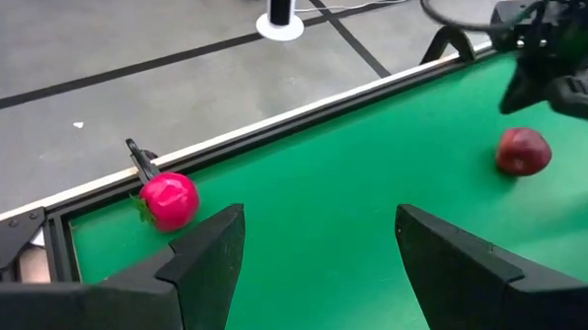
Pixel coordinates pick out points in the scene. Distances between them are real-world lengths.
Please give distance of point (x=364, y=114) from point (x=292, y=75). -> ~1.4 m
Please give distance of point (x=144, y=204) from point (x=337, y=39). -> ~1.9 m
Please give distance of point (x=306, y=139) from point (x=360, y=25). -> ~1.9 m
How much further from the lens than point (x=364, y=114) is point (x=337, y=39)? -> ~1.5 m
